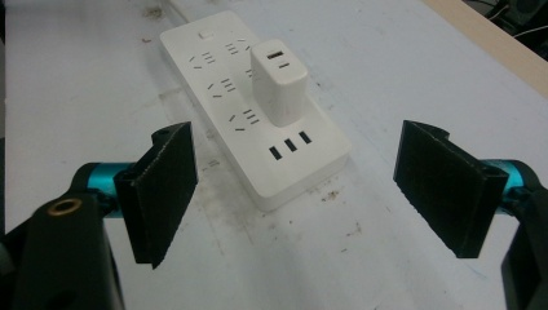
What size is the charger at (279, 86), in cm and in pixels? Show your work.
Real size ≈ 6.4 cm
Opposite edges: (279, 40), (279, 125)
Size in the image = 125 - 40 = 85 px
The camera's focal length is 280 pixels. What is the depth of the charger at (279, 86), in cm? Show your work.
Distance = focal length * real size / size in the image = 280 * 6.4 / 85 = 21.1 cm
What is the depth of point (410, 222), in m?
0.220
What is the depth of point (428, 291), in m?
0.195
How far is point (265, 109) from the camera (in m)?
0.231
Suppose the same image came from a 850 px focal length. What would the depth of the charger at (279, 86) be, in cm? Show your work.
Distance = focal length * real size / size in the image = 850 * 6.4 / 85 = 64.0 cm
